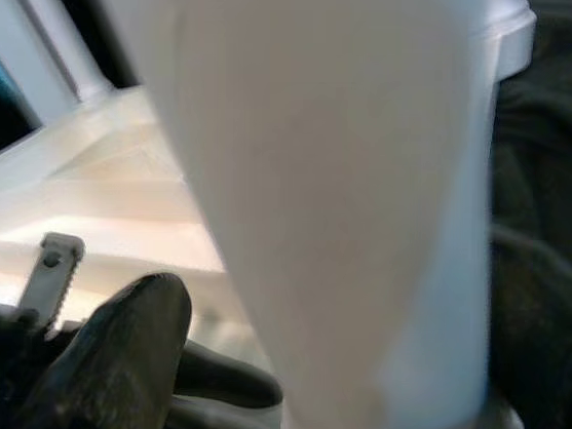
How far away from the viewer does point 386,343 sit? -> 6.6cm.
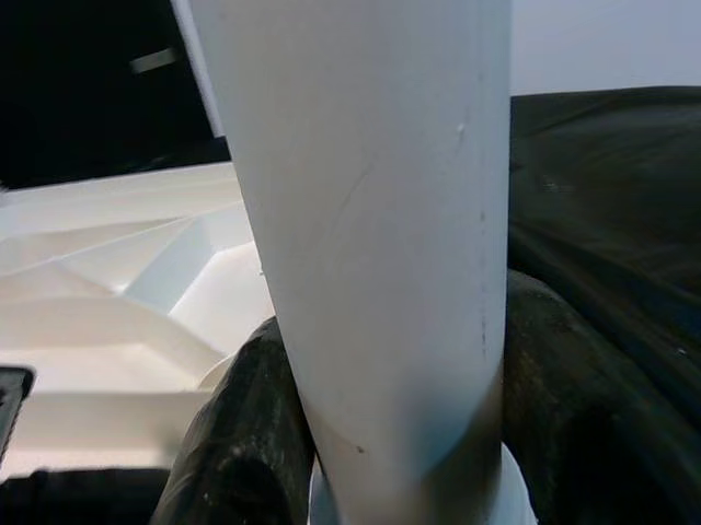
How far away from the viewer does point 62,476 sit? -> 11.0cm.
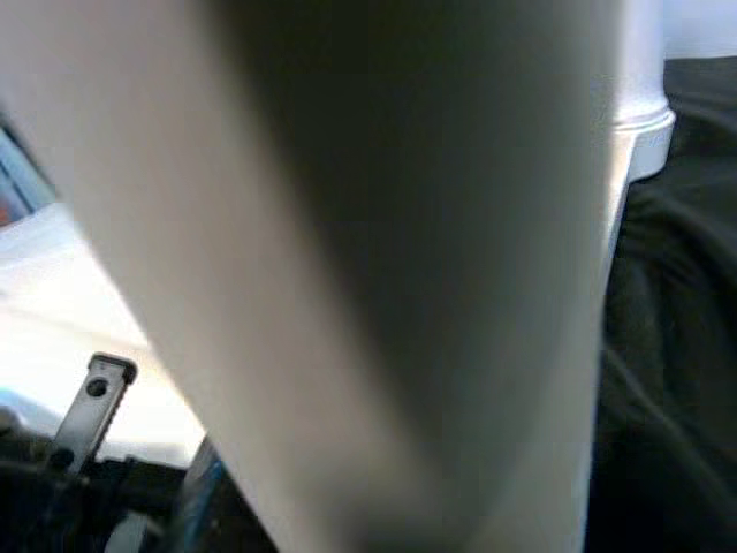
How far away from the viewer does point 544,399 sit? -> 6.1cm.
